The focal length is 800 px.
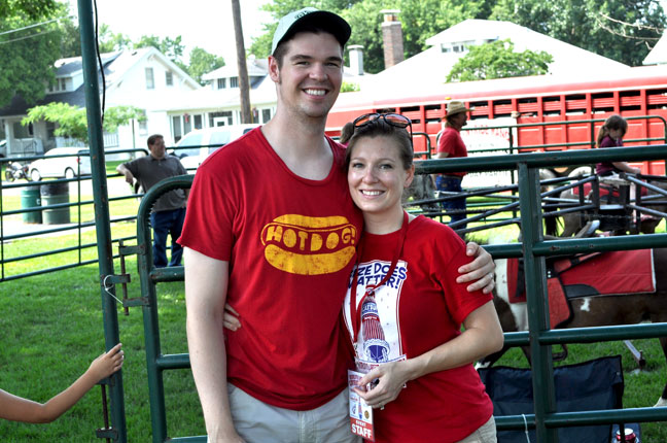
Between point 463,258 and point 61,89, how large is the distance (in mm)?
65054

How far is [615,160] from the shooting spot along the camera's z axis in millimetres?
2912

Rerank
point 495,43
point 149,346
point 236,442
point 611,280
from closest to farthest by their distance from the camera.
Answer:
point 236,442
point 149,346
point 611,280
point 495,43

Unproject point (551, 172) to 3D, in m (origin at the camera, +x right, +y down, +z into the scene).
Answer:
(3.69, -0.83, 13.58)

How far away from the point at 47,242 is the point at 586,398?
41.7ft

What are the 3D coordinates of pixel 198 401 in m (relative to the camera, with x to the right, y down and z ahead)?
(-0.97, 1.29, 5.73)

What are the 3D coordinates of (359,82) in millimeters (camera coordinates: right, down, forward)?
(1561, -8232, 47594)

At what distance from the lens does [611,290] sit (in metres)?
5.00

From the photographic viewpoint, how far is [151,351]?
2.94 metres

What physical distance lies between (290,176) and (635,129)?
713 inches

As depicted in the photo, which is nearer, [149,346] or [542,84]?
[149,346]

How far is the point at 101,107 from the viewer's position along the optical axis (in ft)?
10.0

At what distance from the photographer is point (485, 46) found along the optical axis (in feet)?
116

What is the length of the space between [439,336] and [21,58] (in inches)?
2388

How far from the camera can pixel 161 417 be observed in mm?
2943

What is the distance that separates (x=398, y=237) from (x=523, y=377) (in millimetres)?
2006

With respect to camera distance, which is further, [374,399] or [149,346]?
[149,346]

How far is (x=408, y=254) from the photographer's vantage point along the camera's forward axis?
2.38 meters

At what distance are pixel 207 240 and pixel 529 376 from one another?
2414 millimetres

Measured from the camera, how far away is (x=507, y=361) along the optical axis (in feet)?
21.0

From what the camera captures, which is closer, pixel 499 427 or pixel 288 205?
pixel 288 205

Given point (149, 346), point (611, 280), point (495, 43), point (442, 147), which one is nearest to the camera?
point (149, 346)

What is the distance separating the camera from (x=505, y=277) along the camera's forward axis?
515 cm
